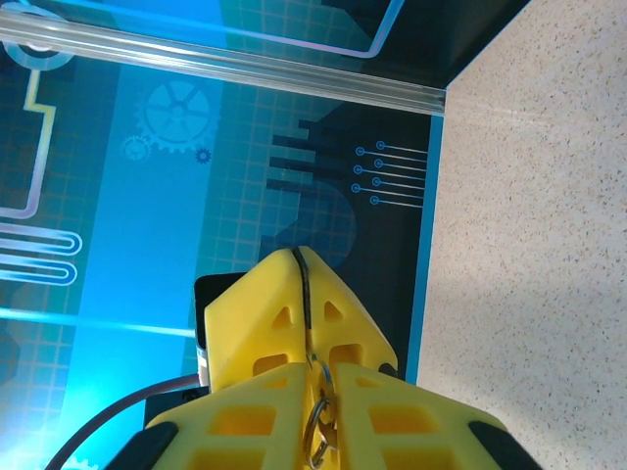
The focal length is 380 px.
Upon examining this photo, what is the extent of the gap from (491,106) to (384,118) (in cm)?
26.0

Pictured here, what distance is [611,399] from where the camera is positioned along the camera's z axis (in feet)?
0.94

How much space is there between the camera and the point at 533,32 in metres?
0.45

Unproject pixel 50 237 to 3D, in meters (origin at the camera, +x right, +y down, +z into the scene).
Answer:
(-0.472, -0.003, 0.677)

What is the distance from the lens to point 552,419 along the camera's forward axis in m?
0.34

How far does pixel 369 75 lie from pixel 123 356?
683mm

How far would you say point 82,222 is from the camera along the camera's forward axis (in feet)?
2.25

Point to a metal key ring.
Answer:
[318,426]

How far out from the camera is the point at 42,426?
25.83 inches

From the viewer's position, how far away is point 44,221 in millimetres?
678

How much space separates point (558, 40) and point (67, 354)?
2.790 ft

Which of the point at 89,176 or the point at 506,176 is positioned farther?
the point at 89,176

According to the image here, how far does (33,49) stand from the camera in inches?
27.38

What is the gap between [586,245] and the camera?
1.081ft

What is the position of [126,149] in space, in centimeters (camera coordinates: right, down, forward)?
(-34.6, -16.5, 70.1)

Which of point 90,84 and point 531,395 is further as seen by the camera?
point 90,84

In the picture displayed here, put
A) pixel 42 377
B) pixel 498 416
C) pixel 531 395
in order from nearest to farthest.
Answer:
1. pixel 531 395
2. pixel 498 416
3. pixel 42 377

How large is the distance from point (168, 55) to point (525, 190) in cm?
64.0
